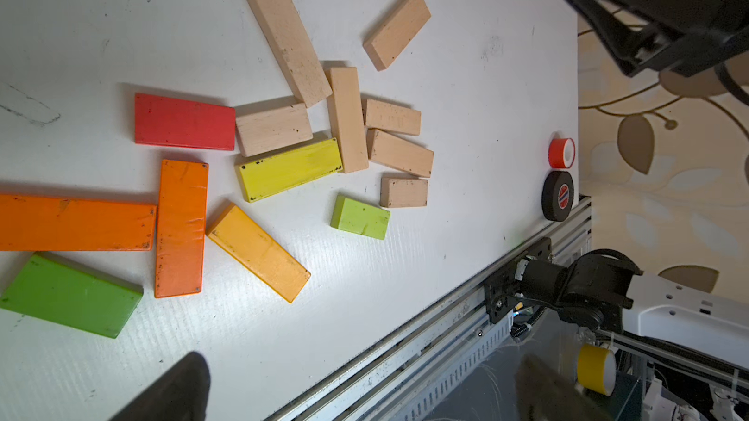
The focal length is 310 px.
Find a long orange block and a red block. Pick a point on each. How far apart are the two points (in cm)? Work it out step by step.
Long orange block: pixel (47, 221), depth ≈ 17.4 cm
Red block: pixel (184, 121), depth ≈ 20.8 cm
Difference across the image ≈ 8.3 cm
Depth difference = 20.8 − 17.4 = 3.4 cm
Total distance = √(difference across the image² + depth difference²) = √(8.3² + 3.4²) = 9.0 cm
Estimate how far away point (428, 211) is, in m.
0.38
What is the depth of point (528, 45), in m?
0.48
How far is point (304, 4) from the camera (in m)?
0.27
